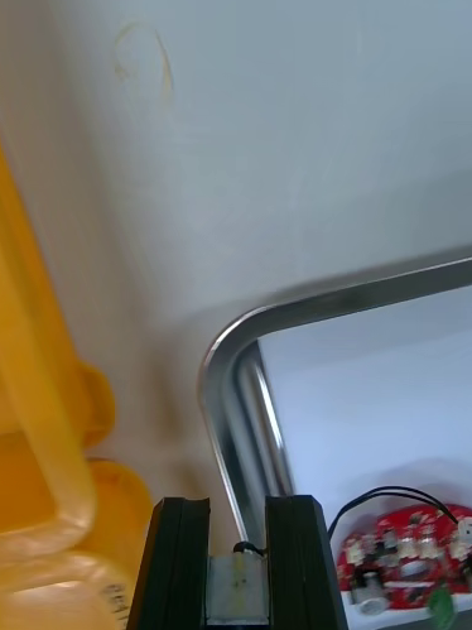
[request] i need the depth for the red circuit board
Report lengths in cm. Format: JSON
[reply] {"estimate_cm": 26.5}
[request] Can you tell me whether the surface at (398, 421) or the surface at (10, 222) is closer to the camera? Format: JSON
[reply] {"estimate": "surface at (10, 222)"}
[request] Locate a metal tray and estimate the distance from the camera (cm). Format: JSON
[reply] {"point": [370, 288], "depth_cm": 19.9}
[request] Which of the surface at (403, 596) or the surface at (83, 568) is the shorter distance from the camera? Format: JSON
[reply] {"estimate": "surface at (83, 568)"}
